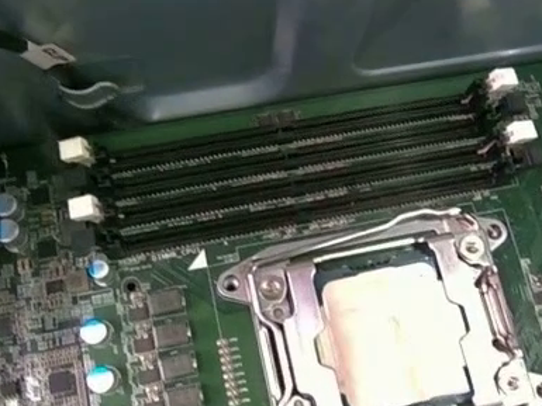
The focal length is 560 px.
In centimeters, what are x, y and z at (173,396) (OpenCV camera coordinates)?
(-2.9, 5.9, 16.4)

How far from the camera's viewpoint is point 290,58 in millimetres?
190

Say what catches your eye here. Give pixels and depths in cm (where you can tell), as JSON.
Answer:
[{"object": "thin wire lever", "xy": [372, 229]}, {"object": "cpu cover", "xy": [303, 340], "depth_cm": 17.4}]

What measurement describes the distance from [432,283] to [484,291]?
0.75 inches

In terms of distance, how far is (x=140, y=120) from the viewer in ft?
0.662

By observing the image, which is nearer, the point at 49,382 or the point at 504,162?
the point at 49,382

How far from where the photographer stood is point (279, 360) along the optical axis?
0.570ft

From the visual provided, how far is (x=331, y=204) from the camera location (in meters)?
0.194

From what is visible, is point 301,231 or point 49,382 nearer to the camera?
point 49,382

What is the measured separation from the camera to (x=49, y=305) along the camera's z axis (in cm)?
17.8

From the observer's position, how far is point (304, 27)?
0.579 ft

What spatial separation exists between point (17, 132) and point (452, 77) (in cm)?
15.8

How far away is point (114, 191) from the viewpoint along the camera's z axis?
18.7 cm

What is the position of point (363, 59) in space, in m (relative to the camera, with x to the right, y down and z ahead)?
(0.032, -0.049, 0.199)

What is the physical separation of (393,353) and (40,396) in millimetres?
111

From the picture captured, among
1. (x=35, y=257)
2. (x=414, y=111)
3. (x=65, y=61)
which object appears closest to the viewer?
(x=65, y=61)

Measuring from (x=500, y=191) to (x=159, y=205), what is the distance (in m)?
0.121

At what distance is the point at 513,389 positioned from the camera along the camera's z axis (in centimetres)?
17.2
